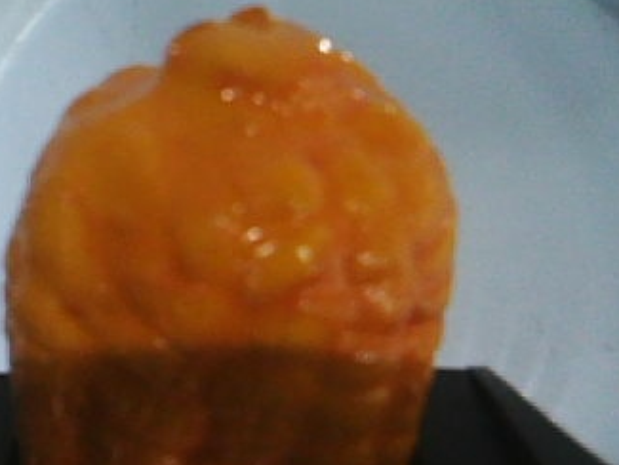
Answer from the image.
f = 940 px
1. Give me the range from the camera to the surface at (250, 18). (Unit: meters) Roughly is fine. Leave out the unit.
0.09
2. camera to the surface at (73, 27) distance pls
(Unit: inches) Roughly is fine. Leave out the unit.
8
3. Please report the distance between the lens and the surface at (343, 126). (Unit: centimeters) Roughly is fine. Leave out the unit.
8
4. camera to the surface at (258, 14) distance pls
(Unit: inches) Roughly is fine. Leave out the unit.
4
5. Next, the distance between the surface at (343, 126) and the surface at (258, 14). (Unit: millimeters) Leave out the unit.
15
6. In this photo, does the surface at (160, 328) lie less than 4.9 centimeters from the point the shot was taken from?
no
